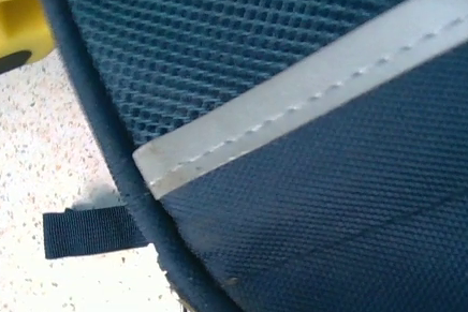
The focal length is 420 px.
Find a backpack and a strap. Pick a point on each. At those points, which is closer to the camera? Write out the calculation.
Backpack: pixel (370, 152), depth ~ 6.4 cm
Strap: pixel (93, 231), depth ~ 23.2 cm
Compare the depths: 6.4 < 23.2
Closer: backpack
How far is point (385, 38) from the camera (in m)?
0.061
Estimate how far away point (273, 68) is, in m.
0.067
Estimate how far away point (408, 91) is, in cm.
6.2
